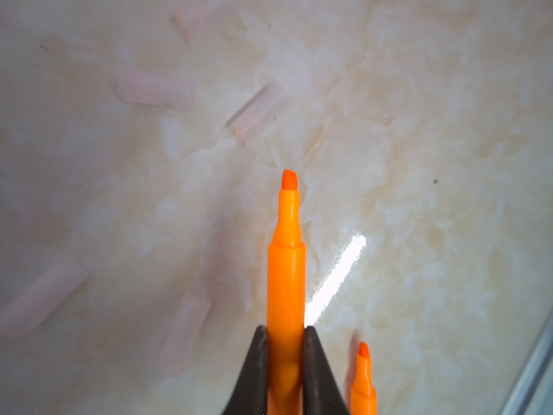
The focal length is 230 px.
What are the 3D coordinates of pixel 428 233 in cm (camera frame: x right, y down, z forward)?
(10.9, 1.7, 16.3)

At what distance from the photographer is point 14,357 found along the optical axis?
12.4 cm

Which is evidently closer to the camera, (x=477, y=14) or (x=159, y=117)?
(x=159, y=117)

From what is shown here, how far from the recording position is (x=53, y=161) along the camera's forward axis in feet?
0.432

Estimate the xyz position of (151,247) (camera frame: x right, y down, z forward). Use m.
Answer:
(-0.072, 0.022, 0.136)

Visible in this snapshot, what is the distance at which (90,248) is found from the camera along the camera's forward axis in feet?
0.432

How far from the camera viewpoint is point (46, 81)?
0.133 meters

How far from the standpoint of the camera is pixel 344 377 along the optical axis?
14.9 cm

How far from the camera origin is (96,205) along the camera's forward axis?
133 mm

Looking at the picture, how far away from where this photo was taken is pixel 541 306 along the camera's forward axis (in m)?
0.174

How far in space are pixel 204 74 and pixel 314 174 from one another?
9.0 centimetres

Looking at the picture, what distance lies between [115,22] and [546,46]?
0.328m

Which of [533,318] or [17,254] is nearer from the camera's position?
[17,254]

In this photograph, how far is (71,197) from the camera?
0.432ft

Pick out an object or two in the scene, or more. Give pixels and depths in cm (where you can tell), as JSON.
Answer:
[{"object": "pen caps", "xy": [155, 90], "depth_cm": 14.1}, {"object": "orange pen", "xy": [286, 274]}]

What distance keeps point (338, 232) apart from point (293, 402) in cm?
9.8

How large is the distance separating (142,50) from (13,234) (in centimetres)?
11.8

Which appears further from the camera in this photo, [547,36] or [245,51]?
[547,36]
